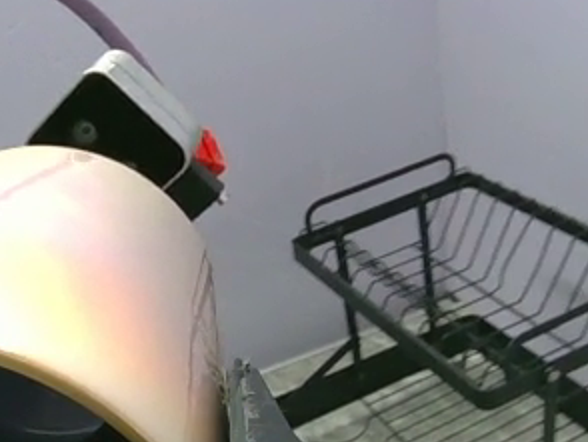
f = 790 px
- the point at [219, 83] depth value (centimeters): 84.1
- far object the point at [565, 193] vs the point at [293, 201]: point at [293, 201]
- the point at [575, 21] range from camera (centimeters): 71.8
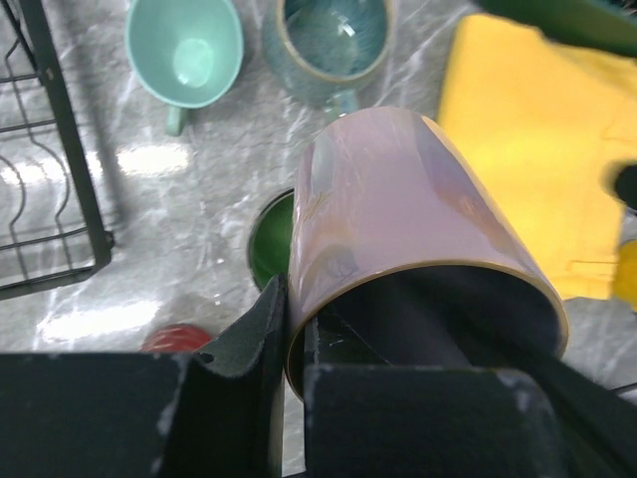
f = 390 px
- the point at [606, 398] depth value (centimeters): 7.8
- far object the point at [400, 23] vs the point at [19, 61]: point at [400, 23]
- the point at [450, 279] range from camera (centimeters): 15.5
